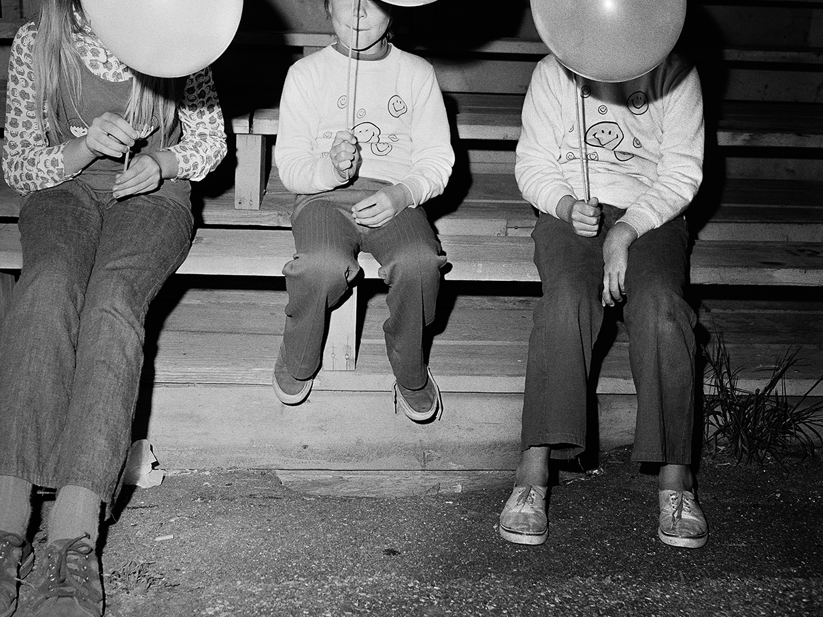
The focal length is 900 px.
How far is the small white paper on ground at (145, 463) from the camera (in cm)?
219.1
